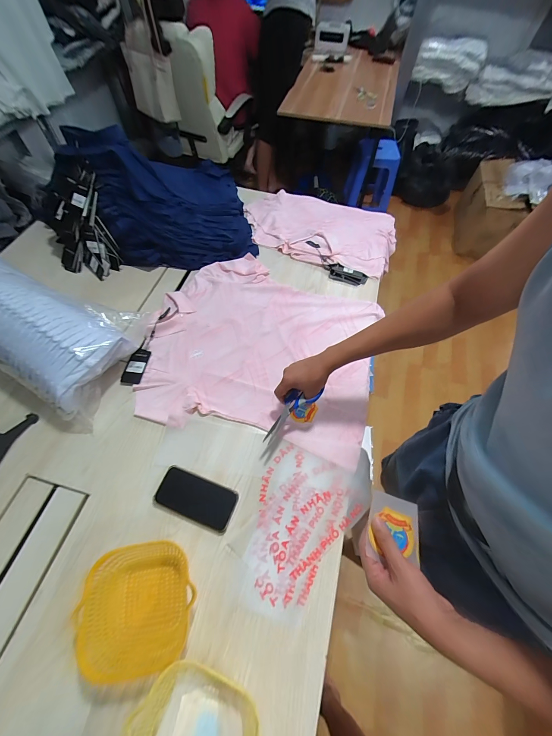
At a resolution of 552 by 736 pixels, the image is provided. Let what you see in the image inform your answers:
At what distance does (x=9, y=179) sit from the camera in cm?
163.0

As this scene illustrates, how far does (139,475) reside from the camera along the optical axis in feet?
1.988

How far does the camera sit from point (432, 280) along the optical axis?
1877mm

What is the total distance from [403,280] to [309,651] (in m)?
1.910

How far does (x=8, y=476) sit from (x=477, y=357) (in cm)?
185.0

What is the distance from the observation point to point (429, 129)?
2.045 metres

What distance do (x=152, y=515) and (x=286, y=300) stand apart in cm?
63.6

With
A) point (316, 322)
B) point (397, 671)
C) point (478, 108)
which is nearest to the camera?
point (316, 322)

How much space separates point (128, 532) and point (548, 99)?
3.087 meters

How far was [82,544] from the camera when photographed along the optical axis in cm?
54.3

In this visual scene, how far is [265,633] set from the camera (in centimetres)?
48.4

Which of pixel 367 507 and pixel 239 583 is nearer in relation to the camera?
pixel 239 583

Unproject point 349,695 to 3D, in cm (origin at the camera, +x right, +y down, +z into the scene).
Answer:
(25.8, 114.1, 97.8)

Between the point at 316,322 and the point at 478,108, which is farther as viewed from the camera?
the point at 478,108

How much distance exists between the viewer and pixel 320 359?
56.4 cm

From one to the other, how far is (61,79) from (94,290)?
1725mm

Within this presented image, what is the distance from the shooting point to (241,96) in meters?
1.658

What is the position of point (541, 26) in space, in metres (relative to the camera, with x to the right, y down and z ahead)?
(1.504, -1.940, 1.593)

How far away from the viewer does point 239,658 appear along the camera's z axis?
1.513 feet

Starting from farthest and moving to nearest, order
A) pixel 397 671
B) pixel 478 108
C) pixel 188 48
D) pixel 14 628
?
pixel 478 108 → pixel 188 48 → pixel 397 671 → pixel 14 628

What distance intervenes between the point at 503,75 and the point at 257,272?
227.6 cm

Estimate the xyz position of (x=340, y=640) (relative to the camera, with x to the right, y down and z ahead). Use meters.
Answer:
(0.248, 1.041, 1.073)

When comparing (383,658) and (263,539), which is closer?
(263,539)
